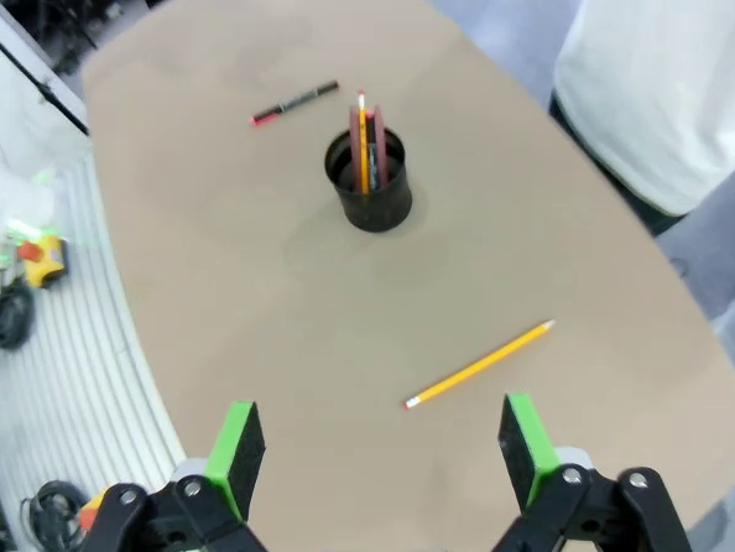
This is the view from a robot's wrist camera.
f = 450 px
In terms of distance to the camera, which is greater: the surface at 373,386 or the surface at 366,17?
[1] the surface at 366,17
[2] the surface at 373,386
1
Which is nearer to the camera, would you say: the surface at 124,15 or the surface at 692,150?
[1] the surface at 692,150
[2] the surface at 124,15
1
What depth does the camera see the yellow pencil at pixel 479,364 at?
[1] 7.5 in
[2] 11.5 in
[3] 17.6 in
3
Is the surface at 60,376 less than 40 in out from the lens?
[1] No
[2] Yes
2
